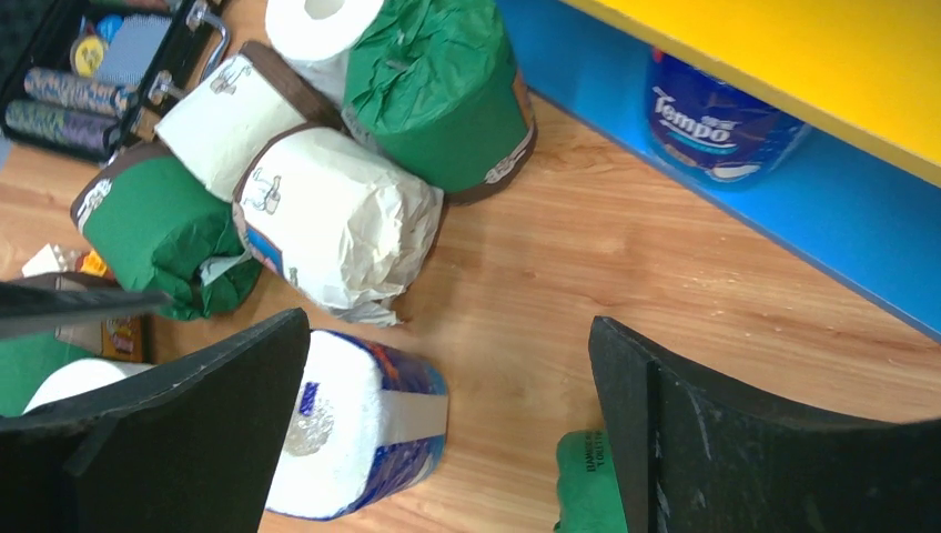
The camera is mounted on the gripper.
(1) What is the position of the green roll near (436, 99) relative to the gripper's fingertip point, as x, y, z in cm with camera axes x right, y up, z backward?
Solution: (-1.2, 12.1, -14.9)
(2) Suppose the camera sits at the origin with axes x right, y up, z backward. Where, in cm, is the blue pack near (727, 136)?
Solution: (15.4, 7.5, -27.8)
